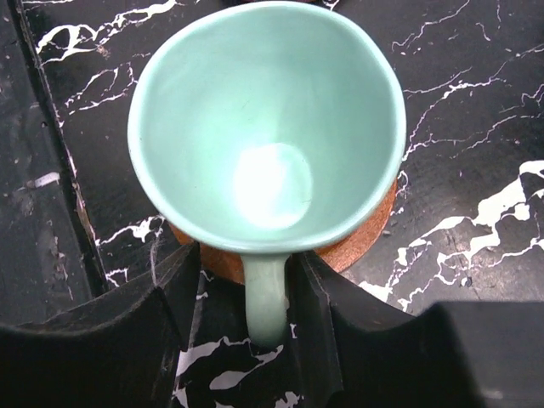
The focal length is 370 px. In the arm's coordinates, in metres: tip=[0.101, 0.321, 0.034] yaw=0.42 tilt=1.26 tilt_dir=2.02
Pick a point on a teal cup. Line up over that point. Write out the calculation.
Teal cup: pixel (268, 110)
Going straight down, the gripper lands at: (246, 258)
Offset right in the picture ~ 0.012 m
Offset up in the picture ~ 0.062 m
Picture right, in the arm's axes = (cos(yaw), sin(yaw)) = (cos(0.42), sin(0.42)) = (0.913, 0.408)
Picture up, in the arm's axes = (-sin(yaw), cos(yaw)) = (-0.408, 0.913)
Move = offset right * picture right + offset up * picture up = 0.012 * (0.913, 0.408) + 0.062 * (-0.408, 0.913) = (-0.014, 0.062) m
Target = tip + move = (0.101, 0.321) + (-0.014, 0.062) = (0.087, 0.383) m
Length of the move = sqrt((-0.014)**2 + 0.062**2) = 0.064 m
Lined up before the move (within 0.02 m)? 0.064 >= 0.02, so no
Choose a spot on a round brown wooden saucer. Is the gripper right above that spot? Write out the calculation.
Round brown wooden saucer: pixel (340, 254)
Going straight down, the gripper lands at: (246, 258)
Offset right in the picture ~ 0.041 m
Offset up in the picture ~ 0.000 m
Picture right, in the arm's axes = (cos(yaw), sin(yaw)) = (cos(0.42), sin(0.42)) = (0.913, 0.408)
Picture up, in the arm's axes = (-sin(yaw), cos(yaw)) = (-0.408, 0.913)
Move = offset right * picture right + offset up * picture up = 0.041 * (0.913, 0.408) + 0.000 * (-0.408, 0.913) = (0.037, 0.017) m
Target = tip + move = (0.101, 0.321) + (0.037, 0.017) = (0.138, 0.338) m
Length of the move = sqrt(0.037**2 + 0.017**2) = 0.041 m
Lined up (within 0.02 m)? 0.041 >= 0.02, so no
